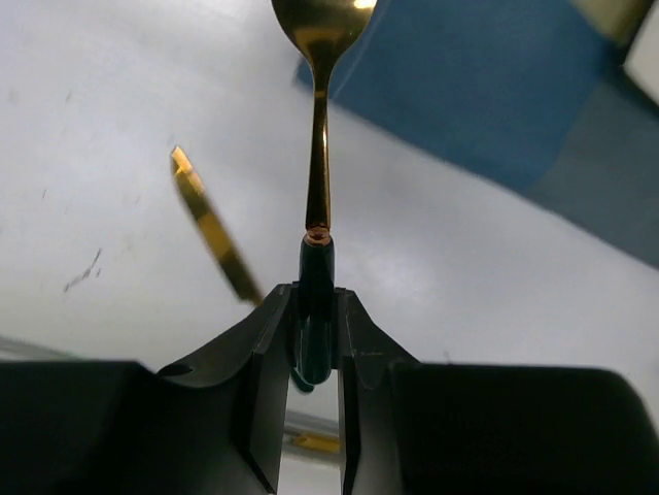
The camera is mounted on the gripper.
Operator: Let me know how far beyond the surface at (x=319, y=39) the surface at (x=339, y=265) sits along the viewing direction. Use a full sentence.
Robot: Along the optical axis, the surface at (x=339, y=265) is offset behind the surface at (x=319, y=39) by 15.9 centimeters.
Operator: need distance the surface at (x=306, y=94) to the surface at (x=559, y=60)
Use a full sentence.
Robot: The distance of the surface at (x=306, y=94) from the surface at (x=559, y=60) is about 13.3 centimeters.
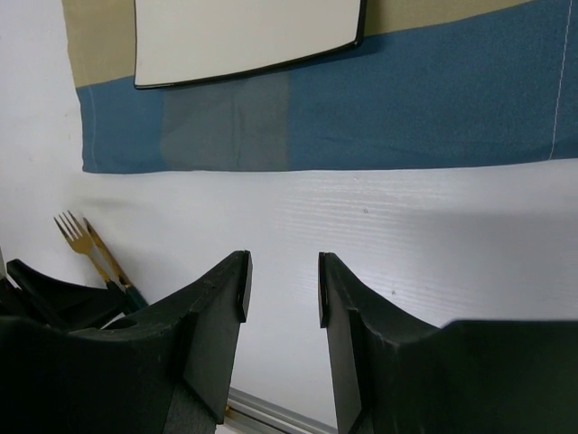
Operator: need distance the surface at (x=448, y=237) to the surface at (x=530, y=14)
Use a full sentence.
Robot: The distance of the surface at (x=448, y=237) from the surface at (x=530, y=14) is about 12.7 centimeters.
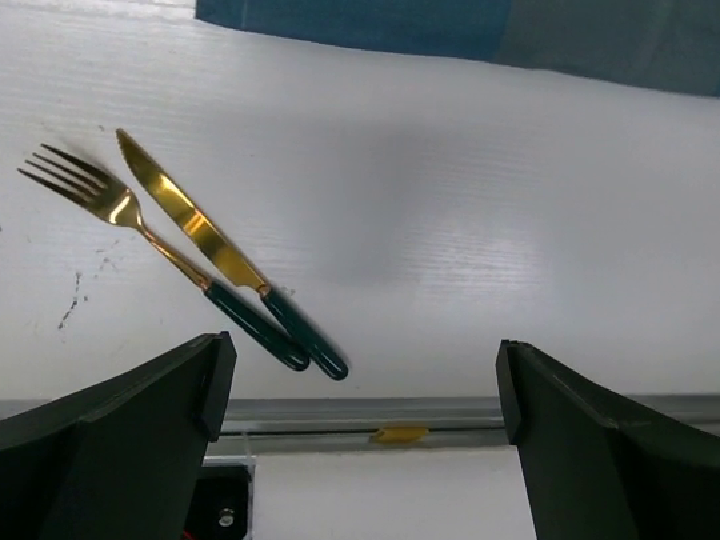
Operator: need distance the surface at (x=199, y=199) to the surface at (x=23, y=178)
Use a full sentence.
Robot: The distance of the surface at (x=199, y=199) from the surface at (x=23, y=178) is about 8.7 centimeters.
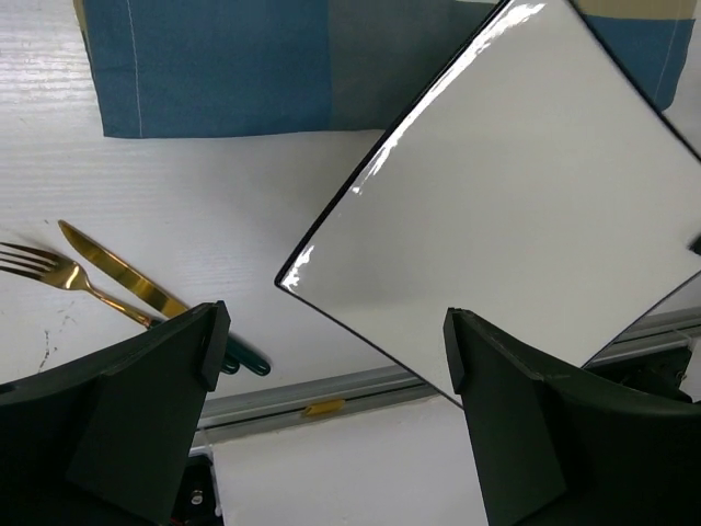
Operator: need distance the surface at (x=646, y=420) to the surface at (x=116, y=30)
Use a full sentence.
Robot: The distance of the surface at (x=646, y=420) from the surface at (x=116, y=30) is about 31.2 centimeters.
